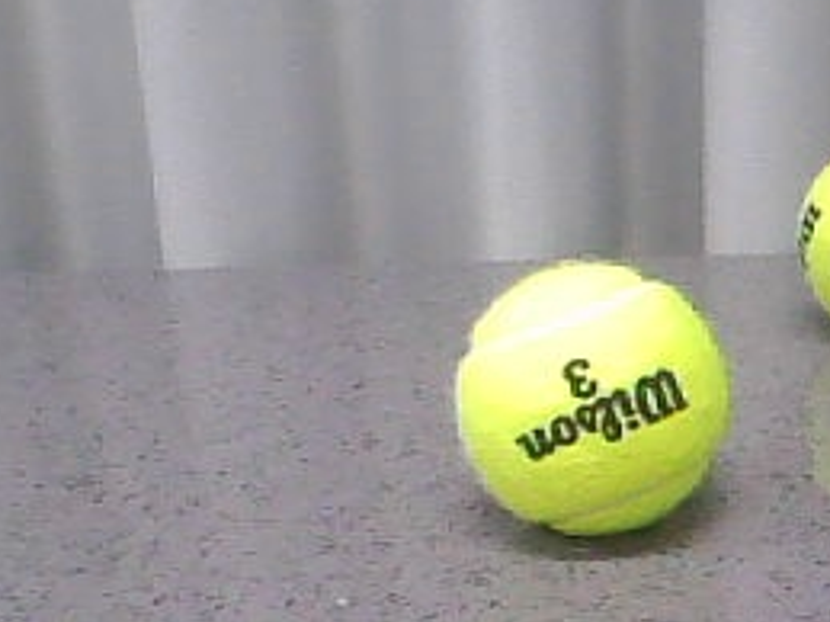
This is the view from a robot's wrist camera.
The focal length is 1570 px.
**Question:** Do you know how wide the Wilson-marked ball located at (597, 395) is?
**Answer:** Around 7 cm.

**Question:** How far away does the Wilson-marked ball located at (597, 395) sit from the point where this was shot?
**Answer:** Around 36 cm.

